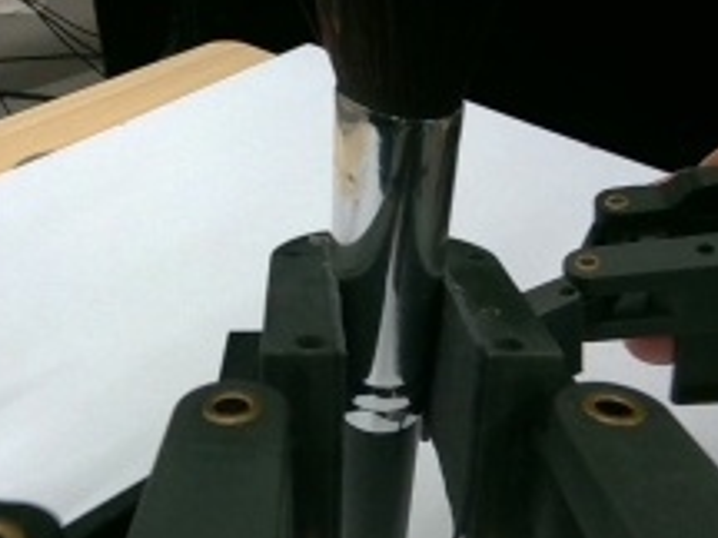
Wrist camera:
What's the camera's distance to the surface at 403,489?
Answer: Its depth is about 9.8 centimeters.
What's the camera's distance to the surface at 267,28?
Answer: Its depth is about 135.5 centimeters.
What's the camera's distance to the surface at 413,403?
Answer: Its depth is about 9.7 centimeters.
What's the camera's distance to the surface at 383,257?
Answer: Its depth is about 8.9 centimeters.
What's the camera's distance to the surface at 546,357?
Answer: Its depth is about 7.7 centimeters.
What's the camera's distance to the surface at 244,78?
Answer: Its depth is about 54.2 centimeters.
